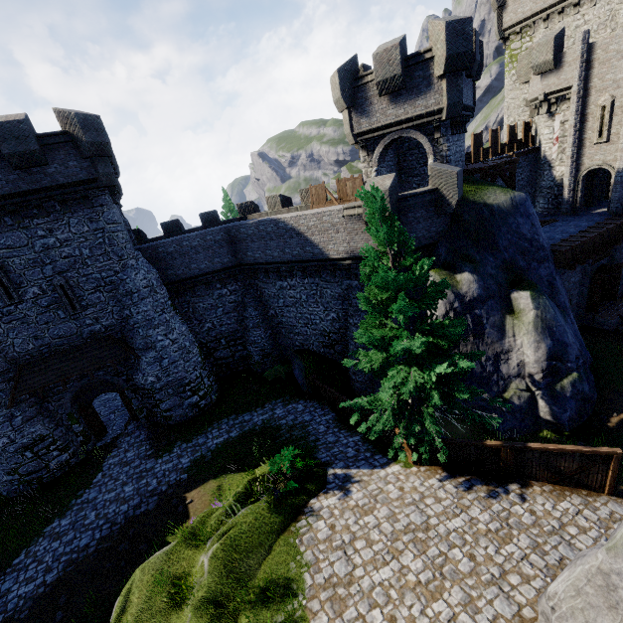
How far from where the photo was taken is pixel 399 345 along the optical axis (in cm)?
1025

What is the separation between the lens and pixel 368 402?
39.0ft

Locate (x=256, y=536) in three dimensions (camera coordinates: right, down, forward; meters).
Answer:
(-1.66, 6.85, 9.70)

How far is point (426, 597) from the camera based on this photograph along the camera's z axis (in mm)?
7894

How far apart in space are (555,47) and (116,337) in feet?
109

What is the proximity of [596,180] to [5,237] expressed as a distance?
37414 mm

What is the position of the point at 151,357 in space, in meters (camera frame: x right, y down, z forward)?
(-9.44, 2.69, 18.76)

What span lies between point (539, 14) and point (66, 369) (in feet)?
134

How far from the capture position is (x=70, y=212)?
15855 millimetres

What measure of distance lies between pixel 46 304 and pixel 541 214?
113ft

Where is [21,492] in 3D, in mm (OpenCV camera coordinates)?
(-15629, 9741, 17067)

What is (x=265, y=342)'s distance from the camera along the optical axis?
22735mm

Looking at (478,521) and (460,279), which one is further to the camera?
(460,279)

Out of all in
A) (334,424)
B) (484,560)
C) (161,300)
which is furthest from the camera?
(161,300)

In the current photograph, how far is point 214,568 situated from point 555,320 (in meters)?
16.4

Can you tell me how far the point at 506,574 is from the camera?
824 centimetres

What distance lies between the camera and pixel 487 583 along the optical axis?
26.4 feet

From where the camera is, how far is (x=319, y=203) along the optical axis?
2053 centimetres

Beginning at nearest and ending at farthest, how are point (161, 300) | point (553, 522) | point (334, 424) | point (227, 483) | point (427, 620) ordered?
point (427, 620), point (553, 522), point (227, 483), point (334, 424), point (161, 300)

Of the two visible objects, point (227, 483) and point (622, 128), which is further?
point (622, 128)

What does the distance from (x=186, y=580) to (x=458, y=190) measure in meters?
17.4

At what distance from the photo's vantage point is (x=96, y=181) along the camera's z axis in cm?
1587
